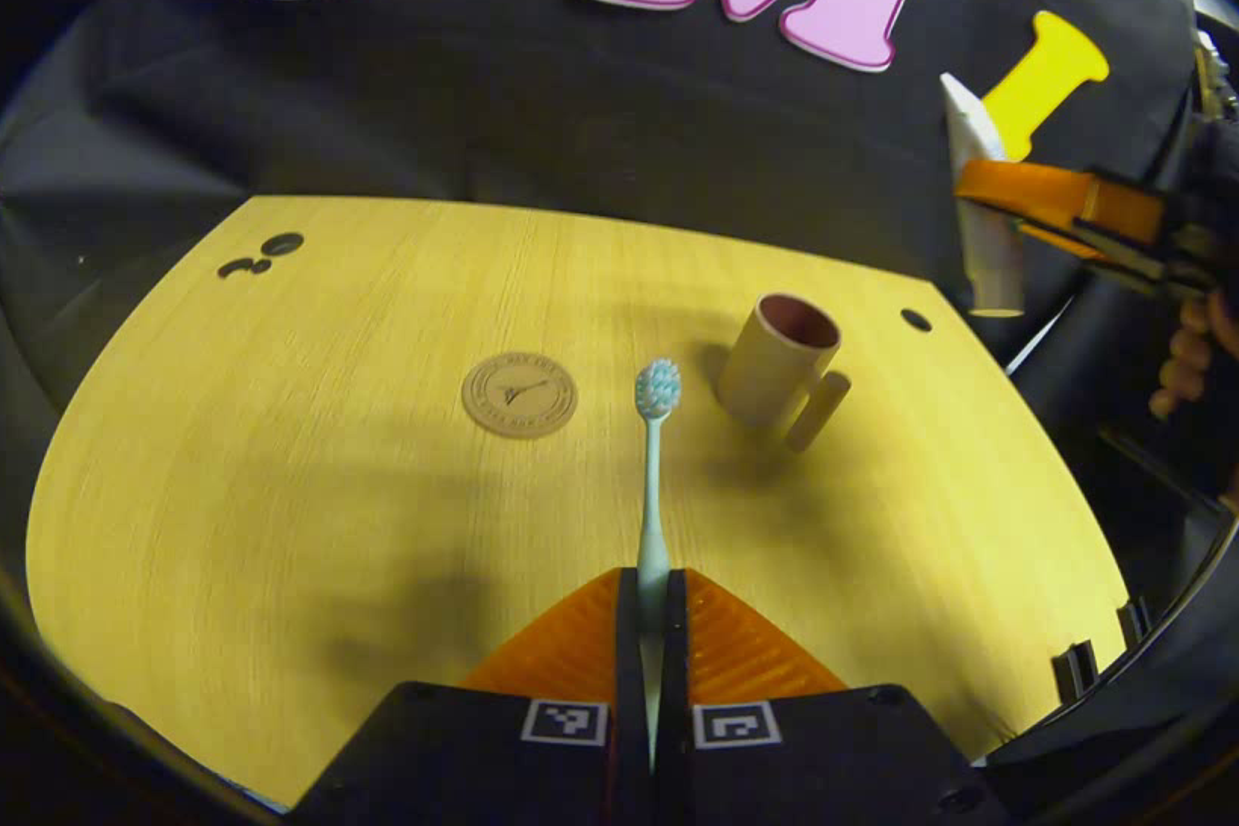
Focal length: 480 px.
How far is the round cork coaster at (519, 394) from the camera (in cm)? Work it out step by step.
Physical size ≈ 9.4 cm
Edge pixels: (462, 395), (577, 395)
Size in pixels = 577 − 462 = 115 px
Depth = focal length × physical size / size in pixels = 480 × 9.4 / 115 = 39.2 cm
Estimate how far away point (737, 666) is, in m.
0.076
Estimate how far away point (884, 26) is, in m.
0.376
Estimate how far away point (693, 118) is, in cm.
49.5
